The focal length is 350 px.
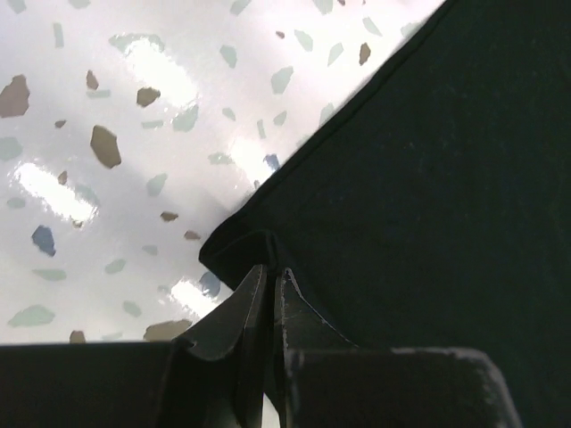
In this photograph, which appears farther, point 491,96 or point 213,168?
point 491,96

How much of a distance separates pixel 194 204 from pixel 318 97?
94 millimetres

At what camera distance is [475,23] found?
225 mm

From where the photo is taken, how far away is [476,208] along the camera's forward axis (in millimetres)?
250

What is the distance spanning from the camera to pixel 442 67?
22.2 centimetres

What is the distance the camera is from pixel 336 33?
19.9 centimetres

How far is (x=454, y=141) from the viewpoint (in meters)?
0.23

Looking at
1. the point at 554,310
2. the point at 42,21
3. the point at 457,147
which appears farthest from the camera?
the point at 554,310

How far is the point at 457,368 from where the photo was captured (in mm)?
32

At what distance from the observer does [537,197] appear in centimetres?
26.7

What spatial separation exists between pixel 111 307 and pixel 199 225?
0.212ft

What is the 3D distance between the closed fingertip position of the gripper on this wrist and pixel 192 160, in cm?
8.1

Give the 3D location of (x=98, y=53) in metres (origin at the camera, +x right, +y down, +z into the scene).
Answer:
(-0.093, -0.079, 0.166)

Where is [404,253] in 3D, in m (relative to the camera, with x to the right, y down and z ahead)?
(0.078, 0.025, 0.238)

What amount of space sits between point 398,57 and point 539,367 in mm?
288

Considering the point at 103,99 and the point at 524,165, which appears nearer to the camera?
the point at 103,99

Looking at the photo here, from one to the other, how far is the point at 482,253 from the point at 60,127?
0.28 m

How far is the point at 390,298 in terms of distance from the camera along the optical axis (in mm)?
241

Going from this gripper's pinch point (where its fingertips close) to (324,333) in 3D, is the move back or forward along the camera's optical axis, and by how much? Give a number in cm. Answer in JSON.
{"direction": "back", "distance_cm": 6.9}

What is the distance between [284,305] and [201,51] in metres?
0.14

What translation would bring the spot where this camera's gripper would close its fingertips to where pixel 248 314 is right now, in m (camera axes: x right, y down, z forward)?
(-0.003, 0.002, -0.056)

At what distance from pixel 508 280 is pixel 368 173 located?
156 millimetres

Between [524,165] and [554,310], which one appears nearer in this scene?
[524,165]

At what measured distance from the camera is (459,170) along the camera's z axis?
24.0cm

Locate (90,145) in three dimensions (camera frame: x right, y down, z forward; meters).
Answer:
(-0.100, -0.035, 0.171)

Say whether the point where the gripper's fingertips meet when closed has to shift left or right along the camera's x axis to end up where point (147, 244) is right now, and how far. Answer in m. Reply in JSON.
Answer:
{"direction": "left", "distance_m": 0.070}

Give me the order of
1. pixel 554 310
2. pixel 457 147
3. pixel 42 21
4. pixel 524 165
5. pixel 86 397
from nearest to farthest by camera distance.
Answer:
pixel 86 397
pixel 42 21
pixel 457 147
pixel 524 165
pixel 554 310
